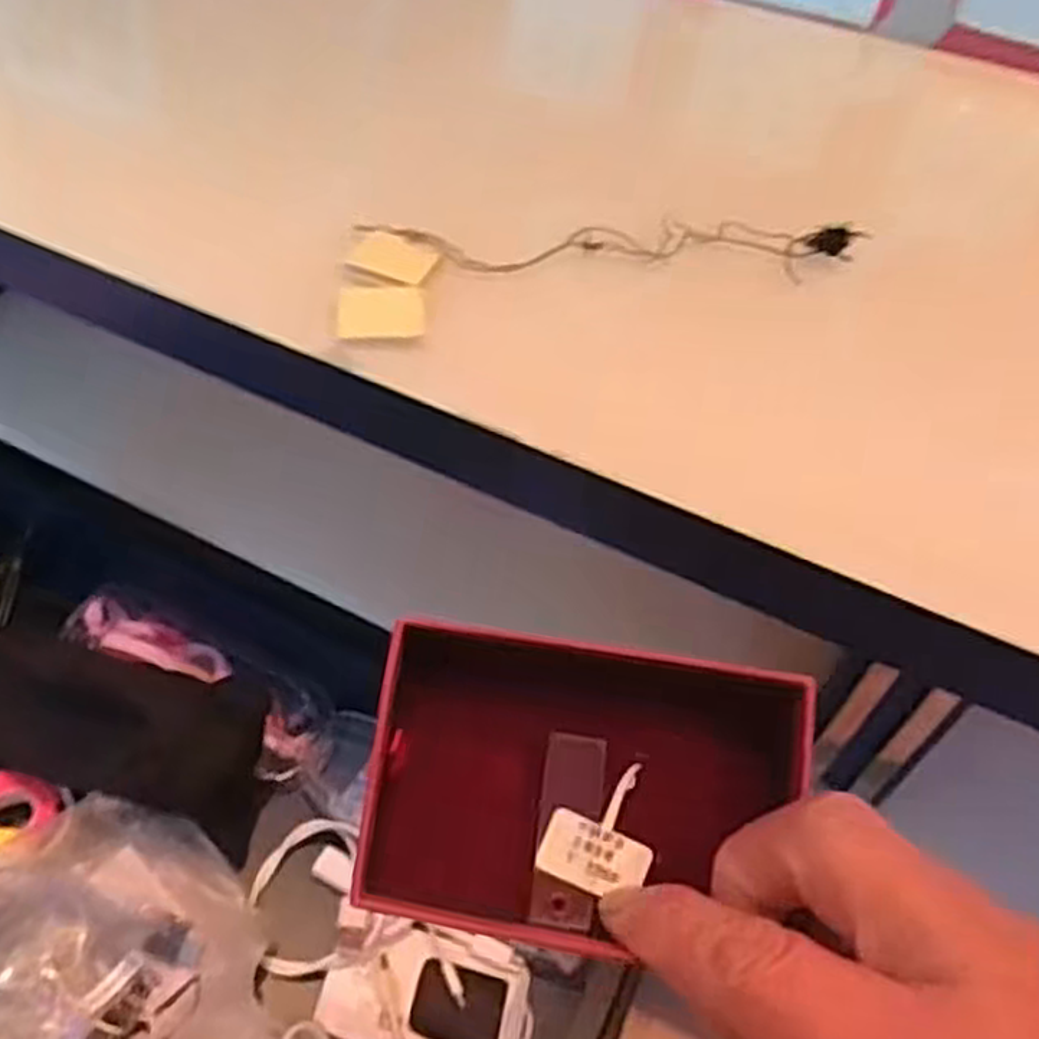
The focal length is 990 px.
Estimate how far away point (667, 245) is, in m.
0.404
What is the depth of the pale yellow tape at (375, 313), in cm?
37.3
